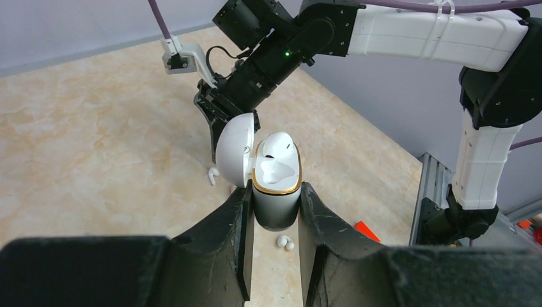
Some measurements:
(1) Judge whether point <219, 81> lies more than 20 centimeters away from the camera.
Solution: Yes.
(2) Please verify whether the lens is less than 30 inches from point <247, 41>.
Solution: Yes.
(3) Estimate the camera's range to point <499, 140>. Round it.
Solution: 0.39 meters.
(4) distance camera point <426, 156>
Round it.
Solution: 0.83 meters.
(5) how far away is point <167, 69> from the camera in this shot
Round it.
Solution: 0.35 meters.
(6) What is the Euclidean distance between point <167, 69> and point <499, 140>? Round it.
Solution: 0.47 meters.
